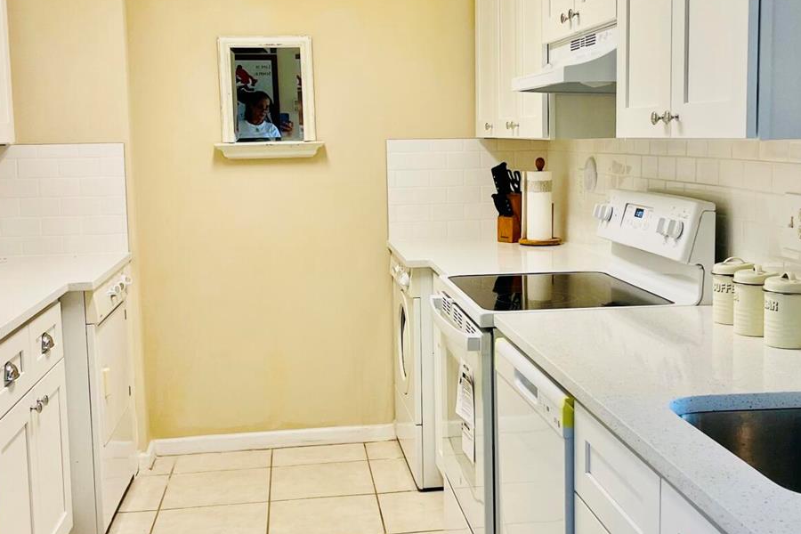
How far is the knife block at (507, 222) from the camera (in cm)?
448.4
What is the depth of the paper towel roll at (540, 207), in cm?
432.0
